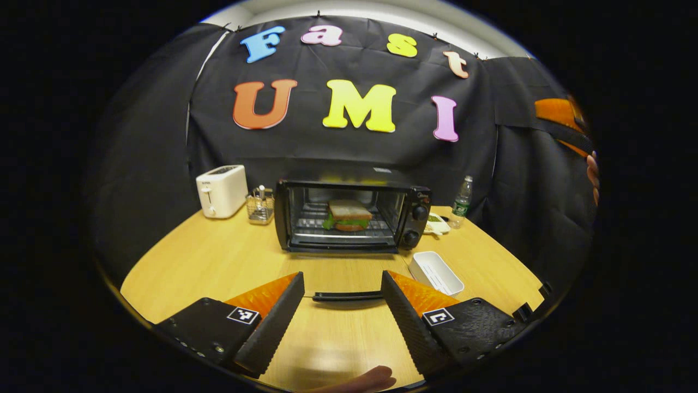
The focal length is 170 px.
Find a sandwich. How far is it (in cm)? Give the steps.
Position in the image: (350, 217)
Edge pixels: (328, 213), (372, 218)
Size in the image = √((372 - 328)² + (218 - 213)²) = 44 px
True size ≈ 10.3 cm
Distance from the camera = focal length · true size / size in the image = 170 · 10.3 / 44 = 39.8 cm
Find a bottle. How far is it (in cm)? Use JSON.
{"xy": [461, 203], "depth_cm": 48.9}
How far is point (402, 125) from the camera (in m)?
0.69
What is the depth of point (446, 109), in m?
0.67
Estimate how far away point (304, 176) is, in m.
0.35
